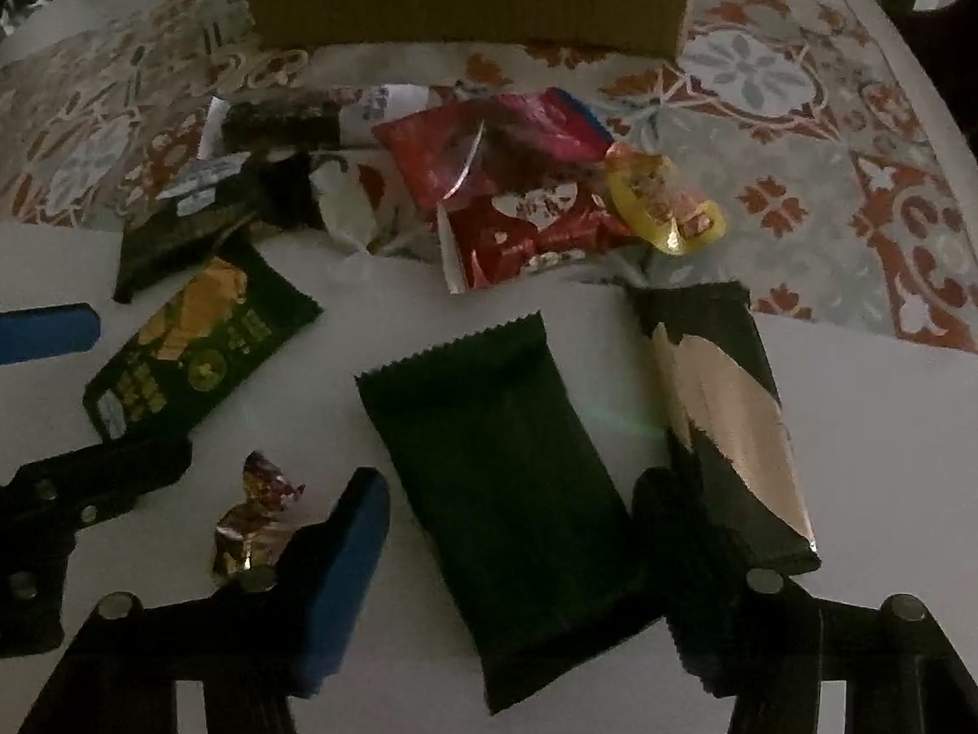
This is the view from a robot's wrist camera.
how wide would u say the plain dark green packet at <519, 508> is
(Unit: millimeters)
45 mm.
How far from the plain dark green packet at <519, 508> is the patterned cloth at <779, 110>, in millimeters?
206 mm.
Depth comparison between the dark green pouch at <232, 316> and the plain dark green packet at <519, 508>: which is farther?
The dark green pouch.
